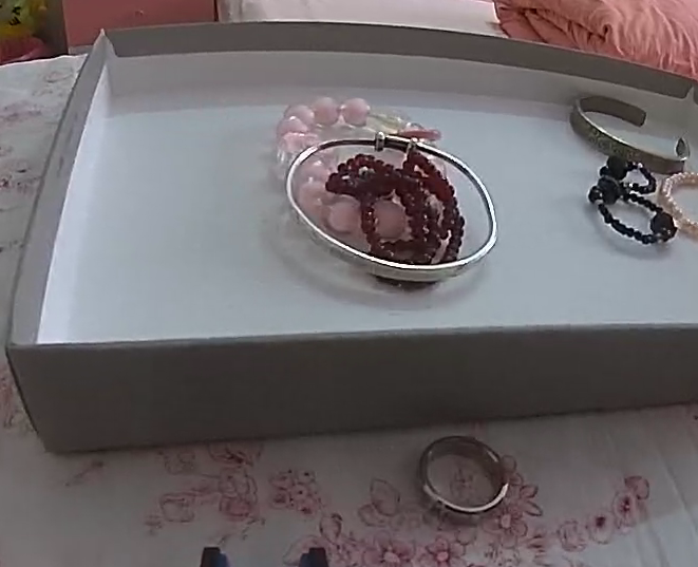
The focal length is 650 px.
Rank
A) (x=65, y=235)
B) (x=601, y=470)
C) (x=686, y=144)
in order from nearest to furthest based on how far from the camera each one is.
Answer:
(x=601, y=470) → (x=65, y=235) → (x=686, y=144)

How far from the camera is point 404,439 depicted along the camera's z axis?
15.1cm

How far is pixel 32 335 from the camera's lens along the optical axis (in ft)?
0.405

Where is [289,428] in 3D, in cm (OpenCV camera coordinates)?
(-1.3, 3.2, 14.3)

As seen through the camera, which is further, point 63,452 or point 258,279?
point 258,279

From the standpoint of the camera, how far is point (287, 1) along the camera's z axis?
144.2 cm

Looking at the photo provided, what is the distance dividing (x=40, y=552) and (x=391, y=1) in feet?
5.229

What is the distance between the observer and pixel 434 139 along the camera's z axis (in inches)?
9.91

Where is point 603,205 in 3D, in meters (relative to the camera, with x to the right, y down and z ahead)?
(0.098, -0.033, 0.238)

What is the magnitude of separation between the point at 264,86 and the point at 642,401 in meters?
0.209

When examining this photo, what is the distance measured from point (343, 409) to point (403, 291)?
59 mm

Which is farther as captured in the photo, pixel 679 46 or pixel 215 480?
pixel 679 46

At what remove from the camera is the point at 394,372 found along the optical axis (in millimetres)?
135

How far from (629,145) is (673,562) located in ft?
0.687

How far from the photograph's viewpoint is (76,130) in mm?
204

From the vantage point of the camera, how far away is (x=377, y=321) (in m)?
0.180

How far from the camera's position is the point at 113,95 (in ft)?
0.886

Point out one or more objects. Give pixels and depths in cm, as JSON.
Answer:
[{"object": "tray", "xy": [478, 381], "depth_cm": 14.3}]
